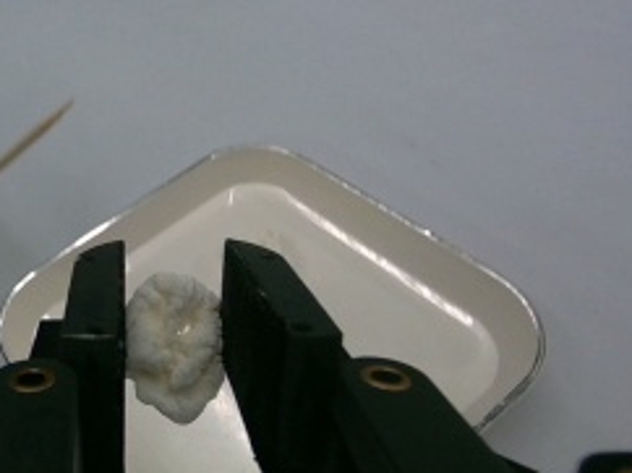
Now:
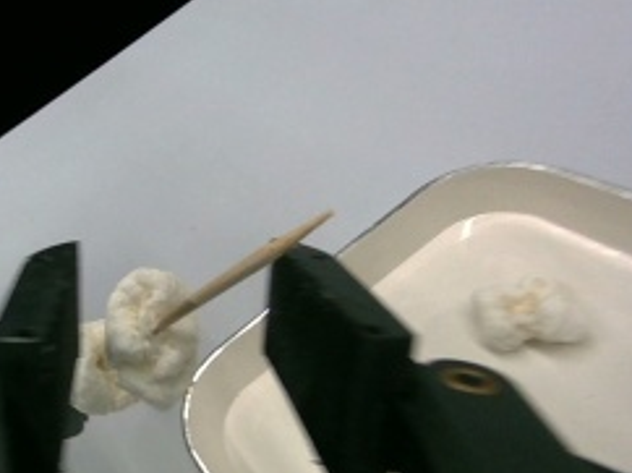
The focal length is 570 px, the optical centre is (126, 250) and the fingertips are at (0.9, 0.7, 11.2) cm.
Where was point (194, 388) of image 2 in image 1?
[11, 301]
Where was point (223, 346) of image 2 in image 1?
[38, 269]
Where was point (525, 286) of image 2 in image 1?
[266, 241]
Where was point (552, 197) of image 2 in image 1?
[291, 175]
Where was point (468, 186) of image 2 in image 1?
[238, 160]
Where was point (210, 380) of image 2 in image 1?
[24, 297]
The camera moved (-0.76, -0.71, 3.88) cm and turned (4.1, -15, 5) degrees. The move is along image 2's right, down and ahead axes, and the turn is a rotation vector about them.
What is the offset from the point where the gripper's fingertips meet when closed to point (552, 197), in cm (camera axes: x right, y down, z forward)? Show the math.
Same point in image 1: (291, 175)
Lens distortion: small
Without the rotation = (291, 175) rotated by (-4.1, 15, -5) degrees = (461, 187)
Disparity in x = 461 − 552 = -91 px
Pixels from centre = 461 − 126 = 335 px
Depth = (focal length × move right − pixels from centre × move ahead) / disparity = (570 × (-0.76) − 335 × 3.88) / (-91) = (-433.2 − 1299.8) / (-91) = -1733 / (-91) = 19.0 cm
Right of the camera ≈ 14.4 cm
Down from the camera ≈ -1.8 cm
Offset = (right, down, depth) − fingertips = (14.4, -1.8, 19.0) − (0.9, 0.7, 11.2) = (13.5, -2.5, 7.8) cm
Between the fingers? no
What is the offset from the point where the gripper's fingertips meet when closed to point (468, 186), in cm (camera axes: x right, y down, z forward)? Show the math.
Same point in image 1: (238, 160)
Lens distortion: small
Without the rotation = (238, 160) rotated by (-4.1, 15, -5) degrees = (396, 178)
Disparity in x = 396 − 468 = -72 px
Pixels from centre = 396 − 126 = 270 px
Depth = (focal length × move right − pixels from centre × move ahead) / disparity = (570 × (-0.76) − 270 × 3.88) / (-72) = (-433.2 − 1047.6) / (-72) = -1480.8 / (-72) = 20.6 cm
Right of the camera = (x − centre x) × depth / focal length = (468 − 126) × 20.6 / 570 = 12.4 cm
Down from the camera = (y − centre y) × depth / focal length = (186 − 250) × 20.6 / 570 = -2.3 cm
Offset = (right, down, depth) − fingertips = (12.4, -2.3, 20.6) − (0.9, 0.7, 11.2) = (11.5, -3.0, 9.4) cm
Between the fingers? no
